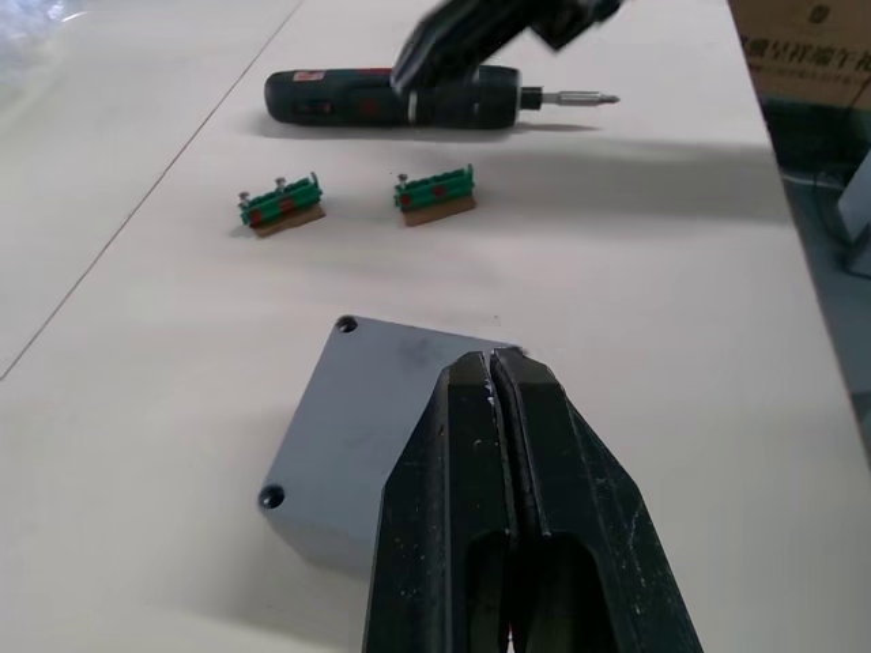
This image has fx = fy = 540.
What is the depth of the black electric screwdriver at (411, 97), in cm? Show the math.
Real size ≈ 24.0 cm
Opposite edges: (266, 97), (615, 97)
Size in the image = 615 - 266 = 349 px
Distance = focal length * real size / size in the image = 540 * 24.0 / 349 = 37.1 cm
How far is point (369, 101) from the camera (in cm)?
35.0
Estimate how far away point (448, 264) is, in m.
0.296
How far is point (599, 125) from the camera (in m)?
0.365
